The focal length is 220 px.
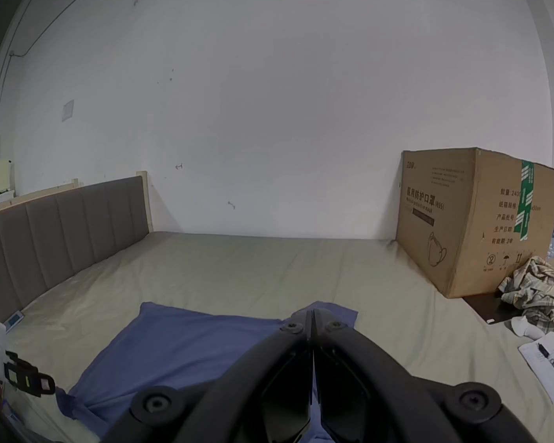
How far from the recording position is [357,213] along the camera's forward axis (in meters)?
1.141

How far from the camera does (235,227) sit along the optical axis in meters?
1.273

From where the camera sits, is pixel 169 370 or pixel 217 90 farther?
pixel 217 90

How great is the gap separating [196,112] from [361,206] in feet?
3.503

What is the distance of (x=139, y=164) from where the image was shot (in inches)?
50.06

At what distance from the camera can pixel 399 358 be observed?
15.27 inches

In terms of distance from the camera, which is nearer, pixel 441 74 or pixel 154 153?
pixel 441 74

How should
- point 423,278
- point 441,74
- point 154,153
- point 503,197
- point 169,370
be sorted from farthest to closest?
point 154,153 > point 441,74 > point 423,278 > point 503,197 > point 169,370

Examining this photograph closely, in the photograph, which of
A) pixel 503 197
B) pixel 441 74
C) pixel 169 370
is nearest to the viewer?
pixel 169 370

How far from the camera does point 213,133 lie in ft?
3.782

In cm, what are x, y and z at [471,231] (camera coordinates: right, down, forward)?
(57.3, 3.6, 49.1)

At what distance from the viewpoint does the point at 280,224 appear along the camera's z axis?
1.224m

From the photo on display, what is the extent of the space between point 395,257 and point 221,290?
74.2cm

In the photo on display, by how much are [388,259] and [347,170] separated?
1.634ft

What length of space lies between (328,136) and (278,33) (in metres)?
0.668

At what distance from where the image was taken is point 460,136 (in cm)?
90.8

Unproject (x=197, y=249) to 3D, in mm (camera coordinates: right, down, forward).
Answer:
(-393, 135, 1058)

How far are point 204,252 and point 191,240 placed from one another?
0.692 feet

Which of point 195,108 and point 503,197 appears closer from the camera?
point 503,197

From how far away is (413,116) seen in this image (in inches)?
37.15

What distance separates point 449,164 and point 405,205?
16.98 inches

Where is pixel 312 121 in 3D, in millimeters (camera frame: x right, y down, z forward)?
(169, -509, 1053)

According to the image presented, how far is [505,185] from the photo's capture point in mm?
424
